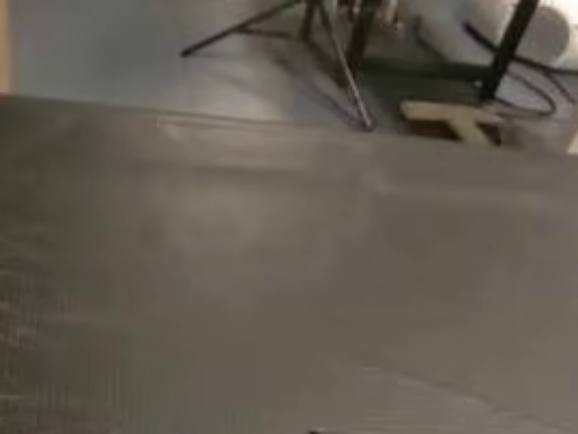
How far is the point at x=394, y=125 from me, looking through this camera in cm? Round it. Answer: 212 centimeters
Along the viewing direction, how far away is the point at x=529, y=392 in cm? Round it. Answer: 28 centimeters
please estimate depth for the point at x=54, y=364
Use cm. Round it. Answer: 23 centimeters
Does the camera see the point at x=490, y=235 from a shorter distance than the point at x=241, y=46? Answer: yes
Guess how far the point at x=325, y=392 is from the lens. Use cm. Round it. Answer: 25 centimeters
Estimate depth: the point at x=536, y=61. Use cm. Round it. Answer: 267 centimeters
